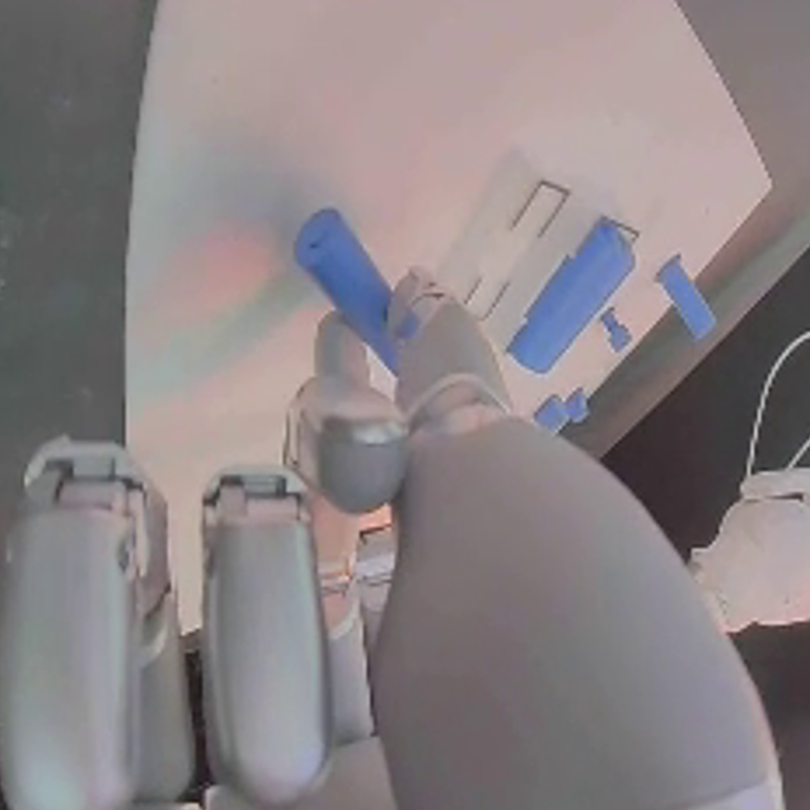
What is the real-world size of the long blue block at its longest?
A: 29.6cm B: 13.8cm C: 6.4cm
C: 6.4cm
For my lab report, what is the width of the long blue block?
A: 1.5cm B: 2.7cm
B: 2.7cm
